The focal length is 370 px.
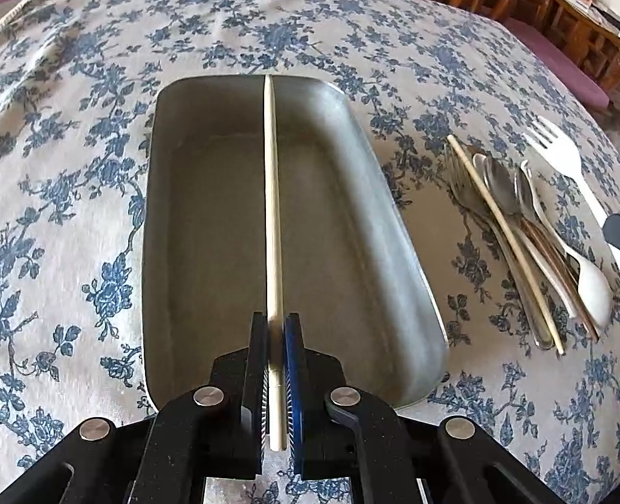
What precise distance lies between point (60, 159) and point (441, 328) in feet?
0.889

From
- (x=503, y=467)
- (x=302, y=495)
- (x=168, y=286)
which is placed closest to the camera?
(x=503, y=467)

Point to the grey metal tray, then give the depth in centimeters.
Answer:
(402, 232), 17.4 centimeters

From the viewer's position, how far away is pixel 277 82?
0.745 ft

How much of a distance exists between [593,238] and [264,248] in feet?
1.086

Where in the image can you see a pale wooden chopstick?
[271, 196]

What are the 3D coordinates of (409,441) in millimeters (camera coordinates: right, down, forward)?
(23, 43, 74)

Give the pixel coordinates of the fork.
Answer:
(560, 151)

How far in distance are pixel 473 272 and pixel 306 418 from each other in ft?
0.656

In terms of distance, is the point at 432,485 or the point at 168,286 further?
the point at 168,286

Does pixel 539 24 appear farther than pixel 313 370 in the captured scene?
Yes

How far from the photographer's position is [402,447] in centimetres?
6.6

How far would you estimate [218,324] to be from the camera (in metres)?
0.187

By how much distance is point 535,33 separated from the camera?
108.7cm

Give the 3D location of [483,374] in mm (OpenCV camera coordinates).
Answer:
(108, 76, 201)

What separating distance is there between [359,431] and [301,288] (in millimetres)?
139

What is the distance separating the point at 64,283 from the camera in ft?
0.582

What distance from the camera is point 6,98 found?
0.236 m

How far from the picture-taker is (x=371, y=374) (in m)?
0.190

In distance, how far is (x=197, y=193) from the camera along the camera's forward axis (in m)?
0.228
